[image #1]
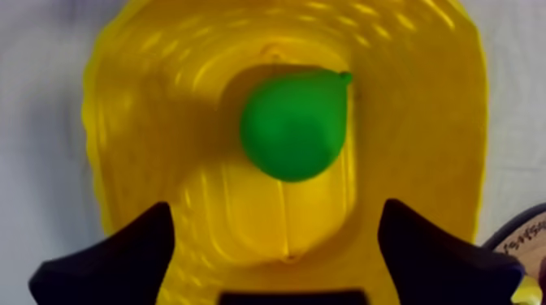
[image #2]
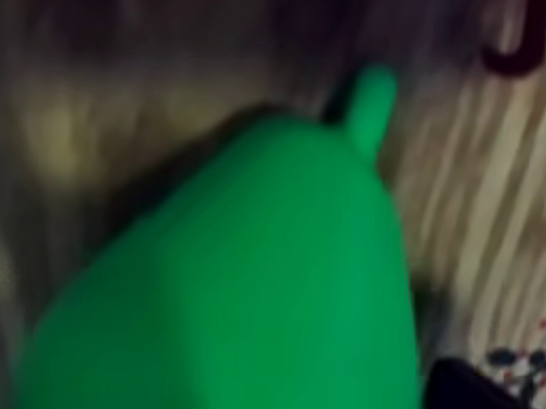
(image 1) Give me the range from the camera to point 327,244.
245 mm
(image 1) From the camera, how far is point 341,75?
218 mm
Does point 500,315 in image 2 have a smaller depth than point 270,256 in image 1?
yes
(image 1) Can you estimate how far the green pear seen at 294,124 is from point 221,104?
54 mm
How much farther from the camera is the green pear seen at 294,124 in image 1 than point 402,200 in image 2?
53 mm
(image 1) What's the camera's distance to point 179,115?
203 mm
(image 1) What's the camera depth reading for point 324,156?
212 mm
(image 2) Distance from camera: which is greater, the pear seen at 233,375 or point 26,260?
point 26,260
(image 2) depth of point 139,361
98 mm
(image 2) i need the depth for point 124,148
133 mm
